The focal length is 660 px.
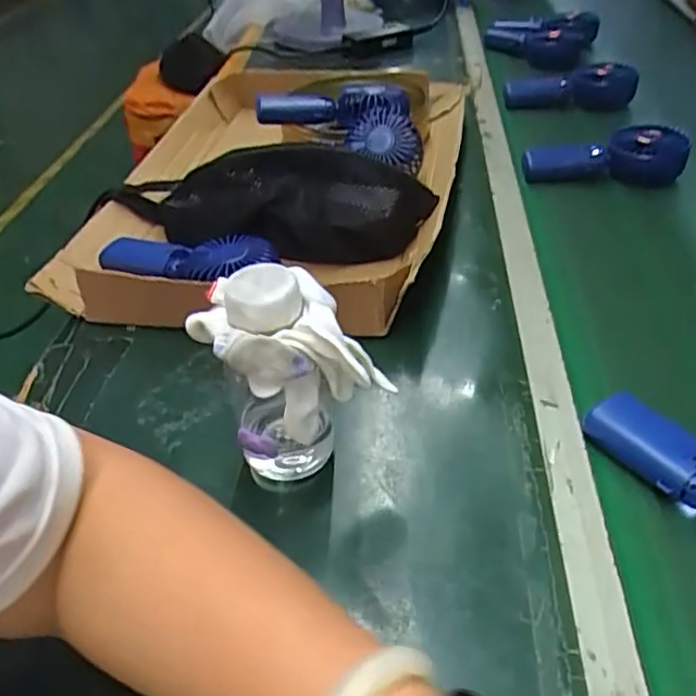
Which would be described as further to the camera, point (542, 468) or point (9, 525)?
point (542, 468)

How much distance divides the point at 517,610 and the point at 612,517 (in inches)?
5.31

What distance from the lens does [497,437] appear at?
46.1cm

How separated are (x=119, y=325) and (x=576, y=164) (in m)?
0.540

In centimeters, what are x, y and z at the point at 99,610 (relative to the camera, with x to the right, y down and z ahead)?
(-11.1, 11.7, 29.5)

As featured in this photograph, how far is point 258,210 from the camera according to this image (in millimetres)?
607

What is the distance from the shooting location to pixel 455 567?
1.305ft

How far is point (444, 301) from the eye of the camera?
606 mm

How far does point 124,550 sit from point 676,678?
1.091 ft

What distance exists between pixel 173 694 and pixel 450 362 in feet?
1.071

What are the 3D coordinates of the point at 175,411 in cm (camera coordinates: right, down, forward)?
(-13.1, 4.8, 50.1)

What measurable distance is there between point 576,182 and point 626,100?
0.879 ft

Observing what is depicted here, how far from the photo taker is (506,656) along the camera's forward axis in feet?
1.163

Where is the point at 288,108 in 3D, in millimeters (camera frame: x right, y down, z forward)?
(-66, -267, 736)

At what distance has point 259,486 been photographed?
44.7 cm

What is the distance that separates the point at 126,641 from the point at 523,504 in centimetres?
24.7

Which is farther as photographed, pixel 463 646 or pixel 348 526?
pixel 348 526

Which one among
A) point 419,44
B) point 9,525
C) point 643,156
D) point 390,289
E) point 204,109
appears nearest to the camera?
point 9,525

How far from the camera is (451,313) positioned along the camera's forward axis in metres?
0.598

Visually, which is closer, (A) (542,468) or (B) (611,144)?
(A) (542,468)

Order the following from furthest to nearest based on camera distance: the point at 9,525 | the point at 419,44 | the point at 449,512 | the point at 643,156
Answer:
the point at 419,44 → the point at 643,156 → the point at 449,512 → the point at 9,525

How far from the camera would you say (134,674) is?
299 millimetres

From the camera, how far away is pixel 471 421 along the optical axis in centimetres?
47.8
